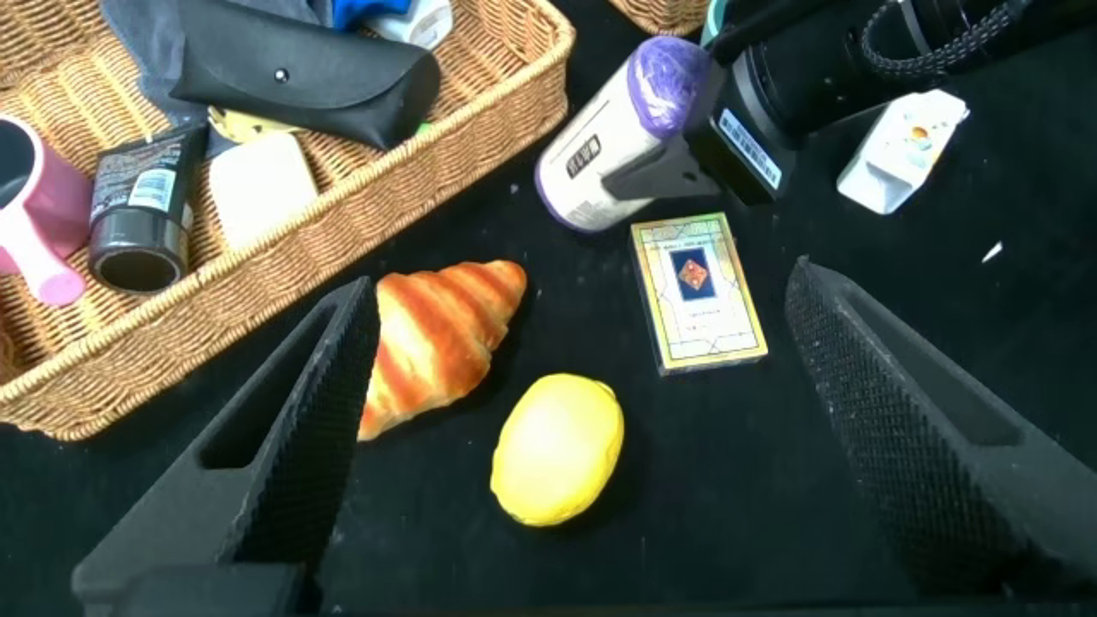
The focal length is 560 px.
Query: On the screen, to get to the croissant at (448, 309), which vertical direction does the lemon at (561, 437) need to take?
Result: up
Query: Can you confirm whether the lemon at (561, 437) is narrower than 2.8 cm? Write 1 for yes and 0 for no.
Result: 0
